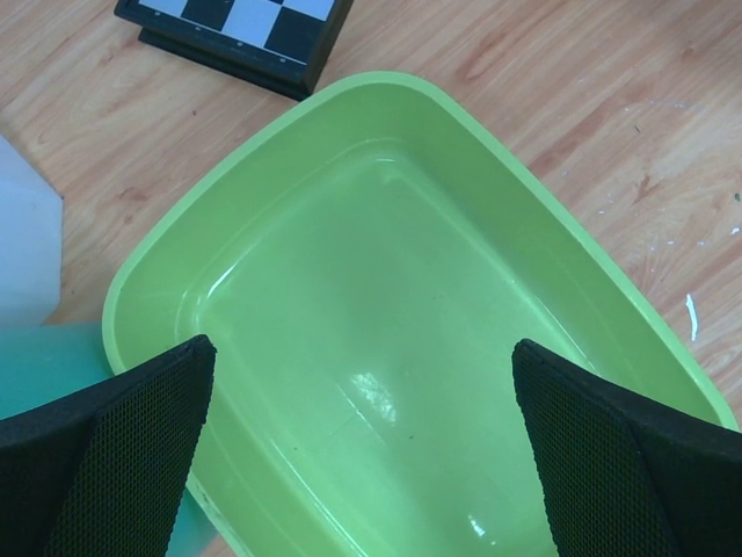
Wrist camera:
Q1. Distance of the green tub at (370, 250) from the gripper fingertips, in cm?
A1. 24.2 centimetres.

